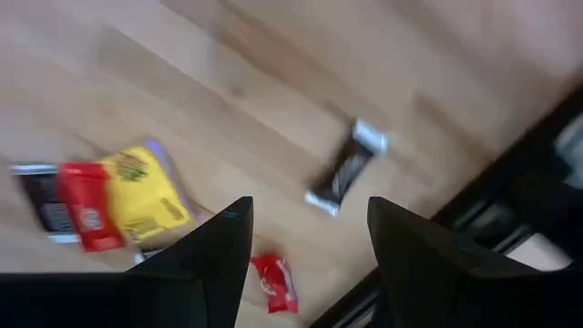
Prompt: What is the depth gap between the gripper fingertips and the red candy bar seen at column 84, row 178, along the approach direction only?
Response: 11.4 cm

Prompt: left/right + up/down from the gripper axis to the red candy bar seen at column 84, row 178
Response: 17.1 cm to the left / 3.6 cm down

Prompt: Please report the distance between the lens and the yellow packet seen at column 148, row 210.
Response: 25.1 cm

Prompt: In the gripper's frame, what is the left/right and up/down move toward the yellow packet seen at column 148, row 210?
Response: 13.1 cm to the left / 7.1 cm down

